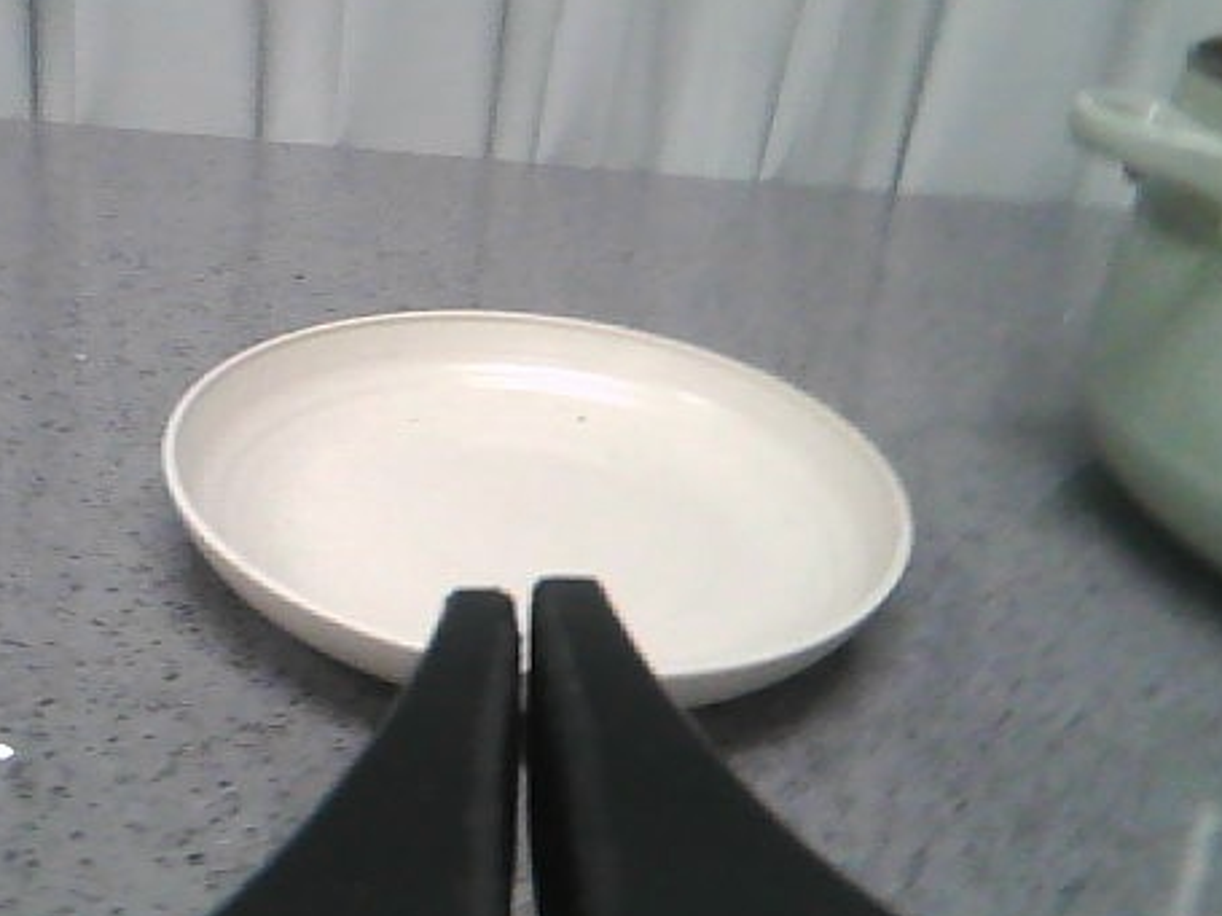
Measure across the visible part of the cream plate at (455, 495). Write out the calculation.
True span ≈ 18.7 cm
Opposite edges: (164, 472), (908, 533)
Apparent span = sqrt((908 - 164)^2 + (533 - 472)^2) = 746 px
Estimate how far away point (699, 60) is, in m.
0.760
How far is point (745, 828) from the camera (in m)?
0.078
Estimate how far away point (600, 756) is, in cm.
8.7
